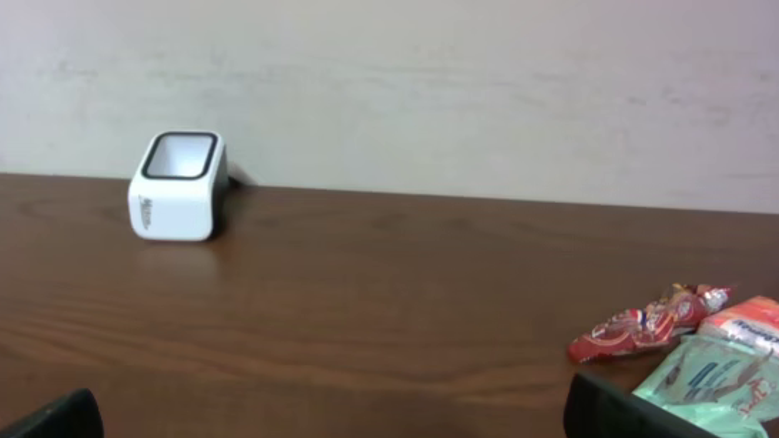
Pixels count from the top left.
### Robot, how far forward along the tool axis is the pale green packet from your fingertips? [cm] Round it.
That'd be 15 centimeters.

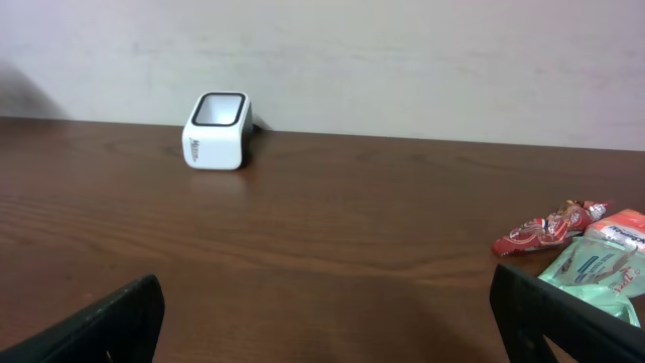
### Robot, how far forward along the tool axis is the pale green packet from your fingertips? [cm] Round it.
That'd be 16 centimeters.

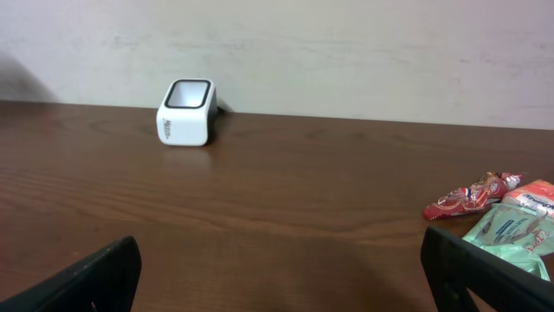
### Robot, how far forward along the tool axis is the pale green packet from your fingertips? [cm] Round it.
That'd be 15 centimeters.

